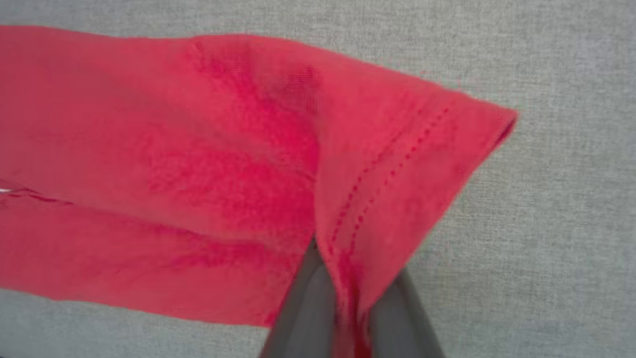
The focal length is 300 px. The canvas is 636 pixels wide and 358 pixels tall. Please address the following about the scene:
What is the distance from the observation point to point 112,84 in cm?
15.8

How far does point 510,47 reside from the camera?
0.402 feet

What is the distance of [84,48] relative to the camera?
161 mm

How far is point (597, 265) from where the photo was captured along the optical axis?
0.396 ft

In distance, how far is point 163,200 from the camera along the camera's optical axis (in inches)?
6.12

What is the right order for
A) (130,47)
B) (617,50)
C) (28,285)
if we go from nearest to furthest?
(617,50) < (130,47) < (28,285)

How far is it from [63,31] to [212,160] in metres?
0.12

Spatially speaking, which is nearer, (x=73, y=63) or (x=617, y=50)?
(x=617, y=50)

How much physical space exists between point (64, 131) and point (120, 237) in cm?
6.6

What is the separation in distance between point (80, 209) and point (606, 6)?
0.28 metres

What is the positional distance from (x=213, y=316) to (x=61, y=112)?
0.14 metres

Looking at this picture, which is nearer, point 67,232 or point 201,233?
point 201,233

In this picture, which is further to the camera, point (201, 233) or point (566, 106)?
point (201, 233)

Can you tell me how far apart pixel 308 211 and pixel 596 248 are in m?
0.13

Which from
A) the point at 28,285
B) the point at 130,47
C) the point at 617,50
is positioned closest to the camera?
the point at 617,50

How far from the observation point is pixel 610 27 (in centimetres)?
11.4

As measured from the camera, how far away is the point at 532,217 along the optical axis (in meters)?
0.12

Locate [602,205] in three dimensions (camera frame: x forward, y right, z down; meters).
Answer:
(0.119, 0.124, 0.012)

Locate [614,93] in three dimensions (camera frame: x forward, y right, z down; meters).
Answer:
(0.115, 0.128, -0.037)

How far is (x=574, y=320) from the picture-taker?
0.12 m

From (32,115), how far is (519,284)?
27.1 cm

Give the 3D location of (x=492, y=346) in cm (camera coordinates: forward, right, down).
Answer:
(13.3, 8.1, 7.8)

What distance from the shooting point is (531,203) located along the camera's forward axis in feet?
0.41
